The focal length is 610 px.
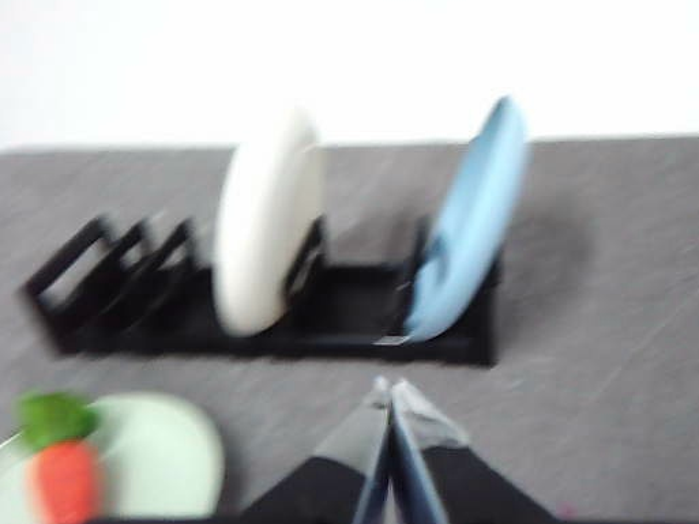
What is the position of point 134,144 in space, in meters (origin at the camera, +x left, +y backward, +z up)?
(0.329, -0.980, 0.180)

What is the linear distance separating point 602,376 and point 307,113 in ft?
0.983

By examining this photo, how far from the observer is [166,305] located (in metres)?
0.588

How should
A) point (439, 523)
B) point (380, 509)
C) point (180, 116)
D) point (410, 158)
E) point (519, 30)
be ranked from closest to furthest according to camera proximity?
point (439, 523), point (380, 509), point (519, 30), point (410, 158), point (180, 116)

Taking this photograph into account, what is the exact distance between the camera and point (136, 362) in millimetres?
559

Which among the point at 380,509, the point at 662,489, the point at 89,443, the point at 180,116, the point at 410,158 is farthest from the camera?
the point at 180,116

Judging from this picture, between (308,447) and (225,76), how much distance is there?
59.3 cm

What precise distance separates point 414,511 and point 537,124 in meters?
0.752

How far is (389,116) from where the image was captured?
2.732ft

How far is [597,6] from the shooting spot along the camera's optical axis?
2.239 ft

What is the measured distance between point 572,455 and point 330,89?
59.2 cm

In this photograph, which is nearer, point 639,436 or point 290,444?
point 639,436

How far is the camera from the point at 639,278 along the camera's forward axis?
1.745ft

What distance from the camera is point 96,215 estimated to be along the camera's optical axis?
0.812 metres

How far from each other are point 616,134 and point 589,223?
20.7 centimetres

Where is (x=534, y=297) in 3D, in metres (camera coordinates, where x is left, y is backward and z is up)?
(-0.165, -0.537, -0.032)

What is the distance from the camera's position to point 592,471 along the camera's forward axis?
15.22 inches

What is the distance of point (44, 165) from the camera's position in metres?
0.981

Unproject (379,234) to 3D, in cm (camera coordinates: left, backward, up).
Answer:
(-3.3, -66.9, 3.0)

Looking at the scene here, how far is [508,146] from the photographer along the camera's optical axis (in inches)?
15.29

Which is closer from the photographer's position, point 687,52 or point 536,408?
point 536,408

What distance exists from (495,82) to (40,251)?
0.586 meters

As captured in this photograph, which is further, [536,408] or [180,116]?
[180,116]
